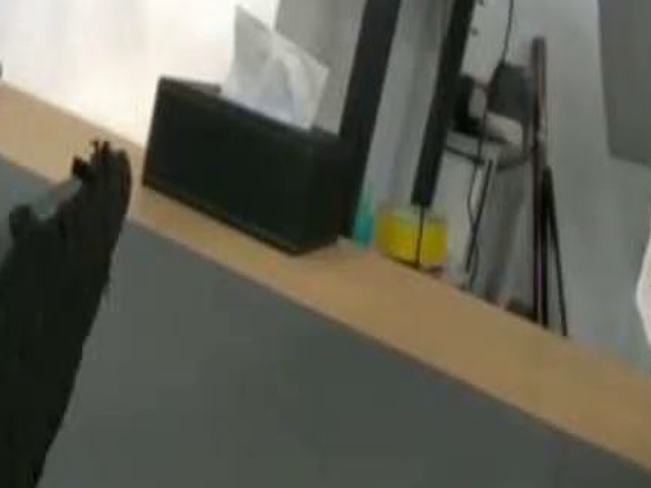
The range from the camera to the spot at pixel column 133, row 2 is 103.0 cm.
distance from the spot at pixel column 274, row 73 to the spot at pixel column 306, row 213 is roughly 12.8 cm
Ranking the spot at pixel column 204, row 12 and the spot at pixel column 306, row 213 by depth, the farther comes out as the spot at pixel column 204, row 12.
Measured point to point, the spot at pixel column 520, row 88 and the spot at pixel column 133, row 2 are 192.9 cm apart.
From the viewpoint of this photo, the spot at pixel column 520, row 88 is 267.3 cm away.
